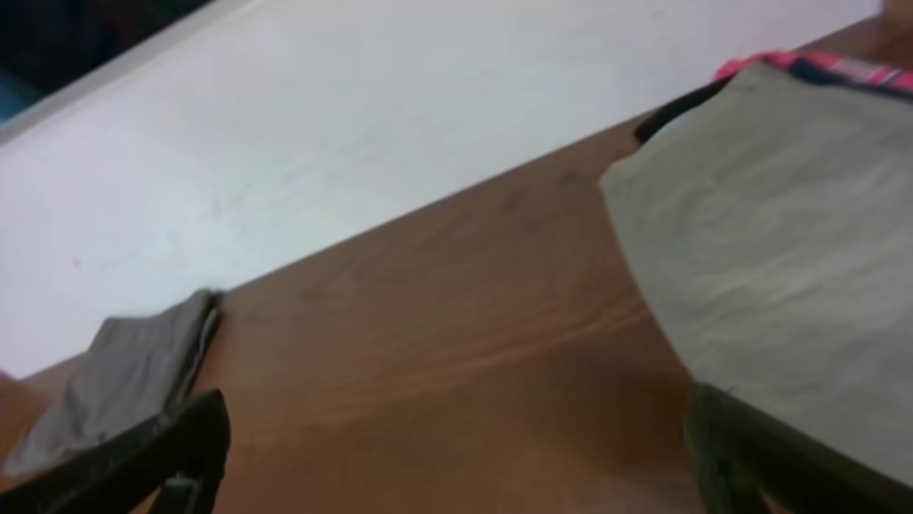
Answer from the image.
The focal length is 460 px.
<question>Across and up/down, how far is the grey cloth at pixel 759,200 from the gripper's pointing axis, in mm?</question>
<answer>280 mm right, then 58 mm down</answer>
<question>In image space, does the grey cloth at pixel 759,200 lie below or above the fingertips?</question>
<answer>above</answer>
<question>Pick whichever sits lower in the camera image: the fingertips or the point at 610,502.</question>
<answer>the point at 610,502</answer>
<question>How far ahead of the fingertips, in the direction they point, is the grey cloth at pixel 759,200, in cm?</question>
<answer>approx. 33.5 cm</answer>
